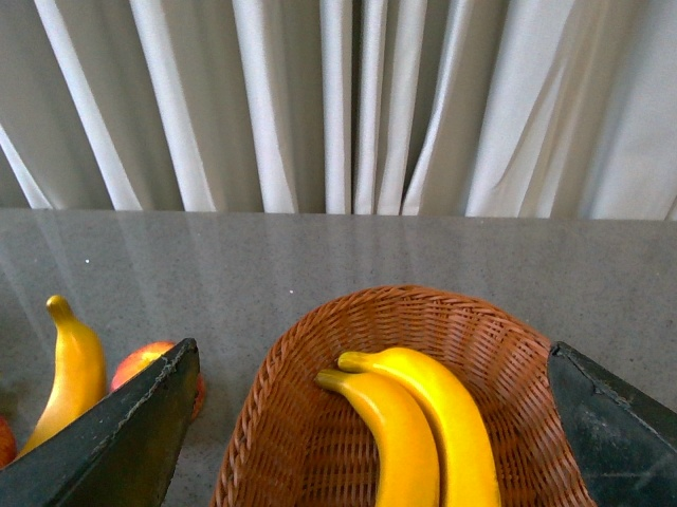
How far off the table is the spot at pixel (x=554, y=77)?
20.9 cm
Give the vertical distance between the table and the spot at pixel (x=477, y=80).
19.8 cm
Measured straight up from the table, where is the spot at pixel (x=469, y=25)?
26.4 cm
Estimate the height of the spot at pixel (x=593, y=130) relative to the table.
13.2 cm
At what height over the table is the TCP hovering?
23.3 cm
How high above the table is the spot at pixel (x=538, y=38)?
25.2 cm
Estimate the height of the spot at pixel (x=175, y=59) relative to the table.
22.9 cm
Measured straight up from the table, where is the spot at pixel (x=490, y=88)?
19.0 cm
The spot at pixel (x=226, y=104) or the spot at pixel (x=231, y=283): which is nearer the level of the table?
the spot at pixel (x=231, y=283)
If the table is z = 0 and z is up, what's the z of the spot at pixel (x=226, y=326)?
0.0 cm
